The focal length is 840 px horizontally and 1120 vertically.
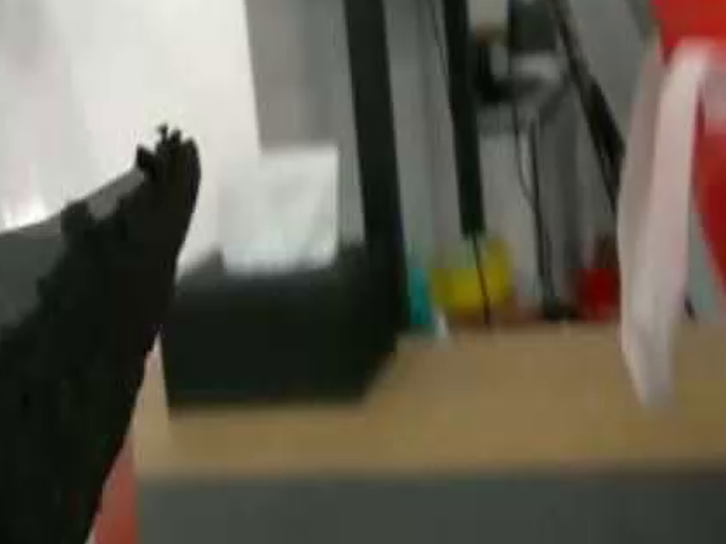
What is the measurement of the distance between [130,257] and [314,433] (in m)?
0.67

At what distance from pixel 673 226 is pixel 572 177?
2.51 m

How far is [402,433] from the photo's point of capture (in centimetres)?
73.3

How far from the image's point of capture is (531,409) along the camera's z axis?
72.9 centimetres

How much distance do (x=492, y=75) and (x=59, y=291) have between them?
2.10 meters

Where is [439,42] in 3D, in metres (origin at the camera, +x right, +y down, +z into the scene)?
(0.141, -0.318, 1.522)

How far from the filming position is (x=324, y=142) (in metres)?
1.12

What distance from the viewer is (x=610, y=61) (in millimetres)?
2867

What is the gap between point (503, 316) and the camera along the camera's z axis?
1.16m

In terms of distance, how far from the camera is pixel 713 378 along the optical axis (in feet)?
2.35

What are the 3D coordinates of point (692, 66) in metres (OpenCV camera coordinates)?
(0.129, -0.060, 0.313)

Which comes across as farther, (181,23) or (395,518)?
(181,23)

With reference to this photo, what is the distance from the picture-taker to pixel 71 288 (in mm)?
95

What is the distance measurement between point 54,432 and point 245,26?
896mm

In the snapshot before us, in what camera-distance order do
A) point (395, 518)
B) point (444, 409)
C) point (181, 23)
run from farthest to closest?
point (181, 23), point (444, 409), point (395, 518)

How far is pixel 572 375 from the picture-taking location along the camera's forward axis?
78.0 cm

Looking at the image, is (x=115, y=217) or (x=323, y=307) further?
(x=323, y=307)

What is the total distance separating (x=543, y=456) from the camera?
0.65m

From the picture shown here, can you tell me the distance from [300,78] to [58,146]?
0.29 meters

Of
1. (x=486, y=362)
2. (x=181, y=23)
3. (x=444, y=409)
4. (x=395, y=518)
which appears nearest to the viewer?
(x=395, y=518)

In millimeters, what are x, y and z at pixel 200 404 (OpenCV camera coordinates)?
(-154, 94, 856)
